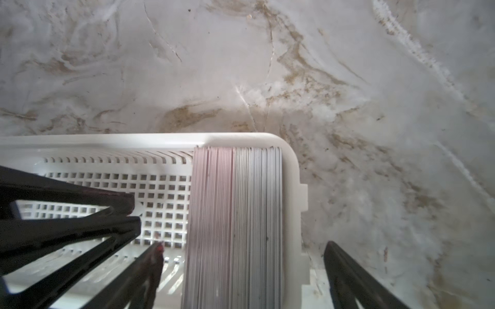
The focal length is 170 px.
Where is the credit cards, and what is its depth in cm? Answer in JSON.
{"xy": [232, 214], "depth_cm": 8.7}
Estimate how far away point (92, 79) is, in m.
0.186
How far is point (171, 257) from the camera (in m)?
0.146
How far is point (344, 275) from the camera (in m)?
0.076
